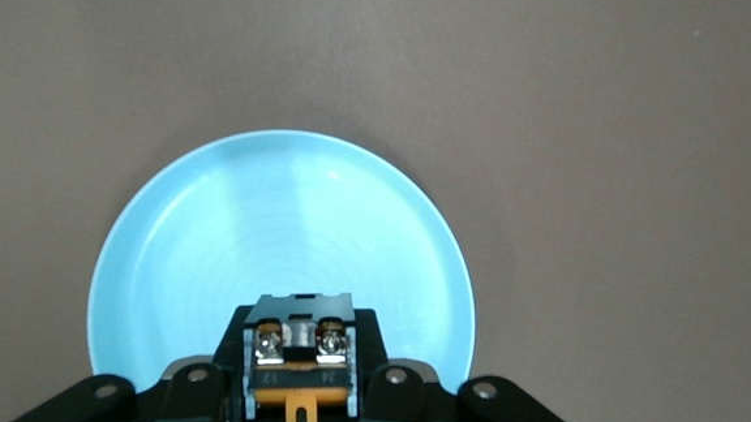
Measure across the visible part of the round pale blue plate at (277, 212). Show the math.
Physical size ≈ 17.4 cm
Edge pixels: (98, 260), (463, 260)
Size in pixels = 463 - 98 = 365 px
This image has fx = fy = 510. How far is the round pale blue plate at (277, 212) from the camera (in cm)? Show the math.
Distance from the camera = focal length · physical size / size in pixels = 510 · 17.4 / 365 = 24.3 cm
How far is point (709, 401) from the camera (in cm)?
26.0
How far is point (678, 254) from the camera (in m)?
0.261
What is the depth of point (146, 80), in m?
0.261
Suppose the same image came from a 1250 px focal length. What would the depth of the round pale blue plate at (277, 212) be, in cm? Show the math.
Distance from the camera = focal length · physical size / size in pixels = 1250 · 17.4 / 365 = 59.6 cm
